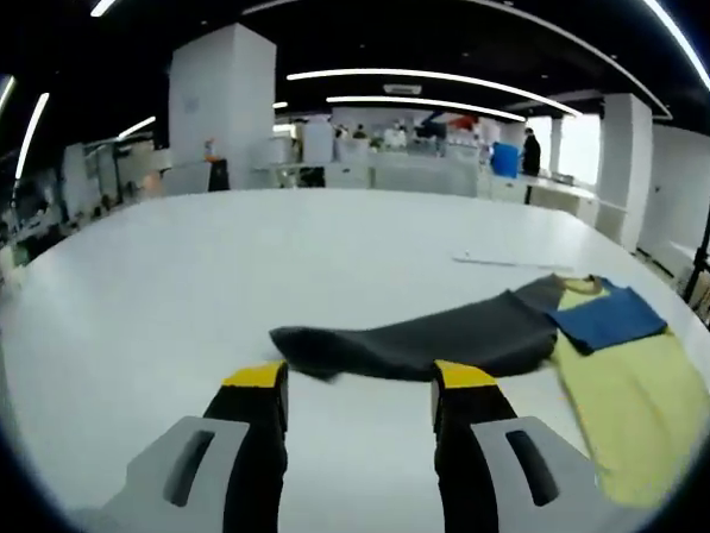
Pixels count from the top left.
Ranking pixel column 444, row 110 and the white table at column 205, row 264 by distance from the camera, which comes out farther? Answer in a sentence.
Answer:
Between pixel column 444, row 110 and the white table at column 205, row 264, the one lying at greater depth is pixel column 444, row 110.
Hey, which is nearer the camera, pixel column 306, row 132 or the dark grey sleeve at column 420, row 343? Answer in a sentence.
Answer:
Weighing pixel column 306, row 132 against the dark grey sleeve at column 420, row 343 for camera distance, the nearer is the dark grey sleeve at column 420, row 343.
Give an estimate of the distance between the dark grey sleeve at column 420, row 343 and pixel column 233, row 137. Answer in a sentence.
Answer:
Pixel column 233, row 137 lies at a distance from the dark grey sleeve at column 420, row 343 of about 106.9 inches.
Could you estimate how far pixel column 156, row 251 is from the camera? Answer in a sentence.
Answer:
Seen from the camera, pixel column 156, row 251 lies at a depth of 18.3 inches.
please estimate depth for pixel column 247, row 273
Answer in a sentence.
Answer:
Pixel column 247, row 273 sits 15.2 inches from the camera.
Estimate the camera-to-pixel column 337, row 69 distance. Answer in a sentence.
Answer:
The range from the camera to pixel column 337, row 69 is 155.1 inches.
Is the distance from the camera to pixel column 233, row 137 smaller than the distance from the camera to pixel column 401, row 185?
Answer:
No.
